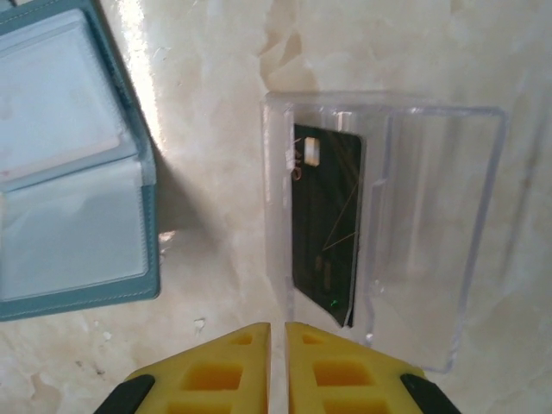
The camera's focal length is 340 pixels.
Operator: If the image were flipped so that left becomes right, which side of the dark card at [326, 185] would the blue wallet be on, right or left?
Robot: right
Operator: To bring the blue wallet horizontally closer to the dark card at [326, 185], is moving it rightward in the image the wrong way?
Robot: no
